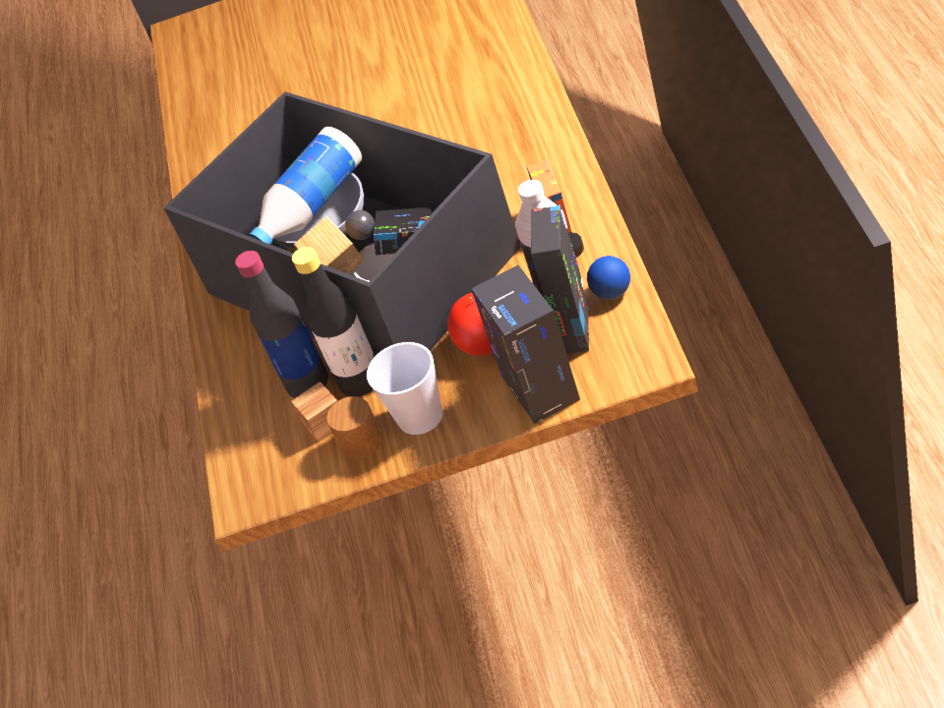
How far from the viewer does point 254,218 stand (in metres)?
2.273

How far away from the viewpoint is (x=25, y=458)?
3048 millimetres

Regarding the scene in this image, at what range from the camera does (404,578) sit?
262.7 centimetres

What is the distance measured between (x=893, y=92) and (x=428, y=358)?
5.201 feet

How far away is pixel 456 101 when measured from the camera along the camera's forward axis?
241.8 centimetres

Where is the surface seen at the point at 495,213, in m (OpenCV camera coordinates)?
(0.031, -0.186, 2.088)

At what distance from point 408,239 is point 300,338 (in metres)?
0.190

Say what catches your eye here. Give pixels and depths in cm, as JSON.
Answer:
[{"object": "bottle", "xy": [334, 325], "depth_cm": 195.1}, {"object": "cup", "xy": [402, 376], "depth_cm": 198.4}]

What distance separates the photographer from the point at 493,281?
1888mm

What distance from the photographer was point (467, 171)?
6.872 ft

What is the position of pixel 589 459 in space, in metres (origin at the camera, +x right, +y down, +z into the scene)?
(0.202, 0.182, 2.700)

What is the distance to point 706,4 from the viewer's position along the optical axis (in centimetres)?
232.3

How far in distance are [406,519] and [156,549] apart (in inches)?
18.31

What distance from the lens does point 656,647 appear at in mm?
2419

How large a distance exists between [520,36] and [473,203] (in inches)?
21.60

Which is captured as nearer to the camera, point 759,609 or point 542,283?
point 542,283

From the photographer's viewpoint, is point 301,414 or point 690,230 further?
point 690,230

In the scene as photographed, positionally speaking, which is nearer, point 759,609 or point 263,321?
point 263,321
